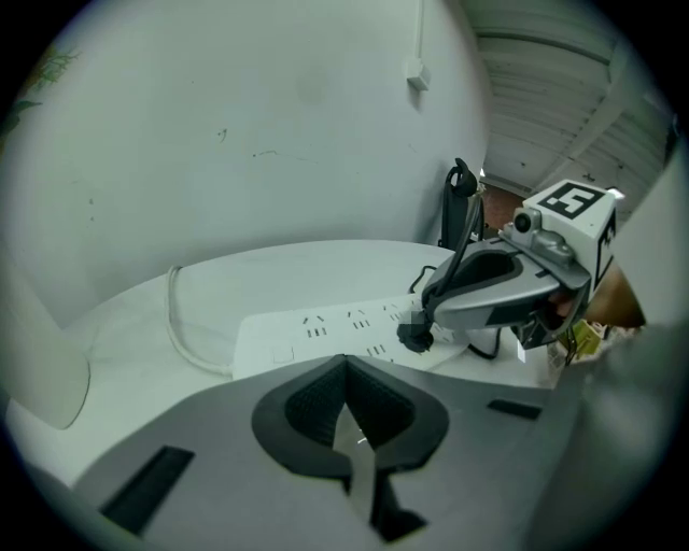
Say the depth of the black plug at <416, 337>. No need to be exact. Approx. 14 centimeters.
What's the range from the camera to point <276, 276>? No need to be exact. Approx. 24 centimeters.
Determine the distance from the black plug at <416, 337> to point <474, 389>. No need to be exact. Approx. 9 centimeters.
Please compute the straight-line distance between point <276, 276> and point <258, 180>. No need to be exact. Approx. 19 centimeters.
i need the depth for point <312, 327>
No need to be exact. Approx. 15 centimeters.
Point <488, 266> — depth? No need to be exact. Approx. 13 centimeters.
How far is point <474, 389> from me, looking through this camera? No need to be exact. Approx. 5 centimeters.
